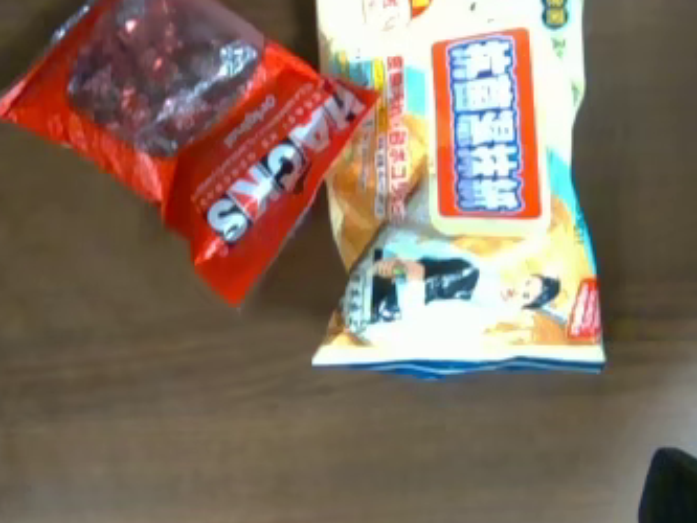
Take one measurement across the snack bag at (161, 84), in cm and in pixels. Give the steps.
Physical span: about 13.8 cm
Opposite edges: (75, 14), (309, 204)
Apparent span = sqrt((309 - 75)^2 + (204 - 14)^2) = 301 px
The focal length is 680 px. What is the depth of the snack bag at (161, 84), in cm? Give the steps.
Depth = focal length * physical span / apparent span = 680 * 13.8 / 301 = 31.2 cm
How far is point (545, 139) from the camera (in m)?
0.29
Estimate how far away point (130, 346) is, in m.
0.34
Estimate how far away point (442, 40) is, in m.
0.30
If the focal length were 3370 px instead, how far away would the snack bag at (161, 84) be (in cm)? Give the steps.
Depth = focal length * physical span / apparent span = 3370 * 13.8 / 301 = 154.5 cm
